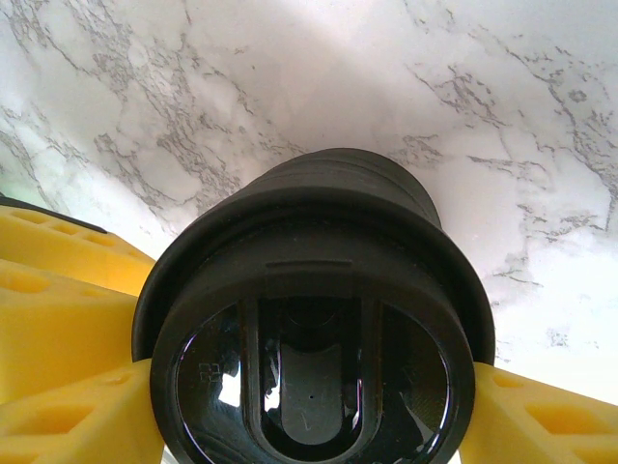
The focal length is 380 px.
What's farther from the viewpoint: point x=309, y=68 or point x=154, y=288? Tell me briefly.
Between point x=309, y=68 and point x=154, y=288, the more distant from the lens is point x=309, y=68.
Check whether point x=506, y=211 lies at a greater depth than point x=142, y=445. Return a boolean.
True
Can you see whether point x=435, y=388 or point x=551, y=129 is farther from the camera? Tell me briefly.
From the camera's viewpoint, the farther of point x=435, y=388 and point x=551, y=129 is point x=551, y=129.
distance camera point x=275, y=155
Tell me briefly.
The distance from the camera to point x=275, y=155 is 7.1 in.
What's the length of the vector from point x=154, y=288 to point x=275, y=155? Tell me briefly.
Measured in 3D, the distance from point x=154, y=288 to point x=275, y=155 is 4.2 in.
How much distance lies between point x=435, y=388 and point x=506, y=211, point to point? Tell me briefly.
In the real scene, point x=435, y=388 and point x=506, y=211 are separated by 4.1 in, point to point.
